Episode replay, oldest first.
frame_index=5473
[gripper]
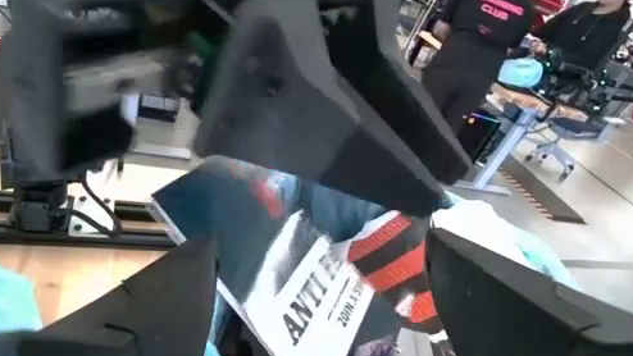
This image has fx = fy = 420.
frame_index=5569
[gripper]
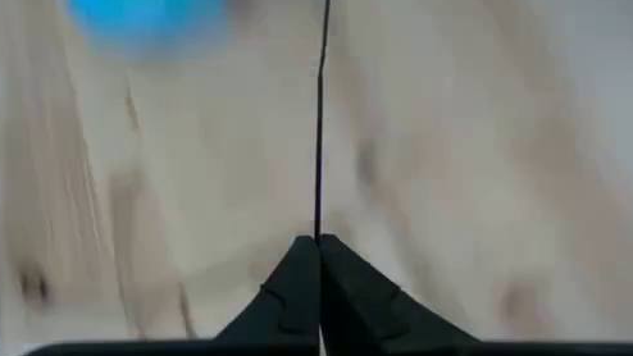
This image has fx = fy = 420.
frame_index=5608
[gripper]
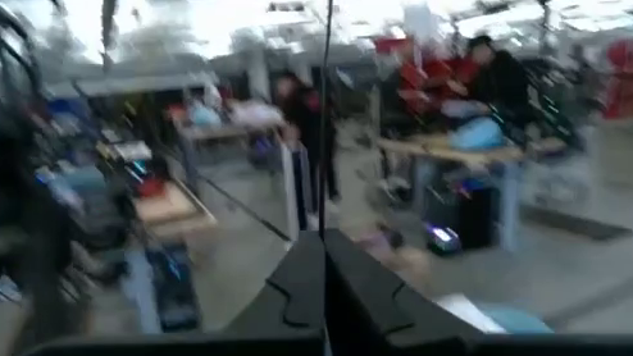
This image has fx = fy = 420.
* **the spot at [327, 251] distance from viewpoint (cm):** 9.1
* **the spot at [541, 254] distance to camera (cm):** 320.4
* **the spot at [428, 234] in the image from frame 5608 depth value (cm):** 343.1
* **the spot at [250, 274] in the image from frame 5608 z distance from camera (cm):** 313.2
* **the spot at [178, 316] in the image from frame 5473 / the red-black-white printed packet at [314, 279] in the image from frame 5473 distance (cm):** 14.2
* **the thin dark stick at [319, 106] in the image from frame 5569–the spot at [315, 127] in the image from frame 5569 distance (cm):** 1.5
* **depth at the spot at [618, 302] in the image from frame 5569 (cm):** 23.1
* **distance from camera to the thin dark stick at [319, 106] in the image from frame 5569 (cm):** 28.3
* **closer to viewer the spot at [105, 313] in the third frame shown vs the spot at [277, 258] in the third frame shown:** spot at [105, 313] in the third frame shown
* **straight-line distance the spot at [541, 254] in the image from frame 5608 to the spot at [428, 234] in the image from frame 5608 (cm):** 81.6
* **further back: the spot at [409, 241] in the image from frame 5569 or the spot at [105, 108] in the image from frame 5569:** spot at [105, 108] in the image from frame 5569
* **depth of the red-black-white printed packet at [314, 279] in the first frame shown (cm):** 21.0
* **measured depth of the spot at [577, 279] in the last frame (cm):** 281.1
